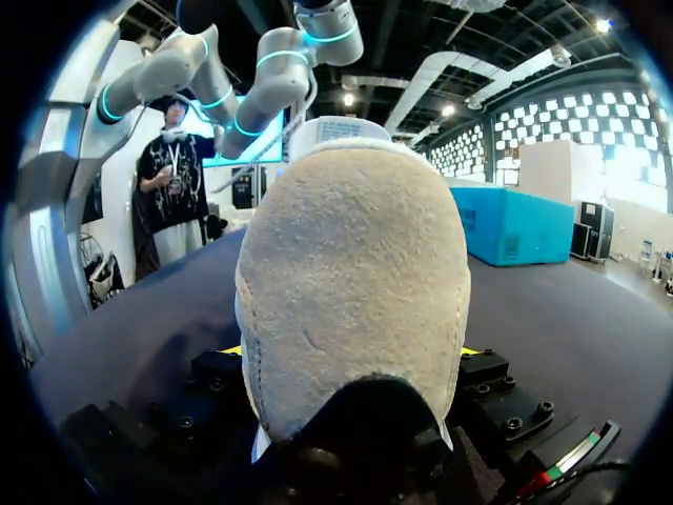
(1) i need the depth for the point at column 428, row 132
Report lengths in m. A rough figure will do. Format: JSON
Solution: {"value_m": 6.3}
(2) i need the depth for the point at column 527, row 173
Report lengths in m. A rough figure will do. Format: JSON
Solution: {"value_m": 4.0}
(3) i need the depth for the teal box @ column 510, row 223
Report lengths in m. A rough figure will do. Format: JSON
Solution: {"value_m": 0.3}
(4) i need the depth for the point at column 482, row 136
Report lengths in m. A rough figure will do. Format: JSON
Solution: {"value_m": 5.0}
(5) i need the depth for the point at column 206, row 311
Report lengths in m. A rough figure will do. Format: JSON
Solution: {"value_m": 0.2}
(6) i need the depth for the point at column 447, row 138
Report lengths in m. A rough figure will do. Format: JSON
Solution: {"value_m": 6.2}
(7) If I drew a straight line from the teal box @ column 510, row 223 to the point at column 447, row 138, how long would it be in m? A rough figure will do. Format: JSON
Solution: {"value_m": 7.7}
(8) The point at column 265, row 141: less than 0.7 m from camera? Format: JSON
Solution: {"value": false}
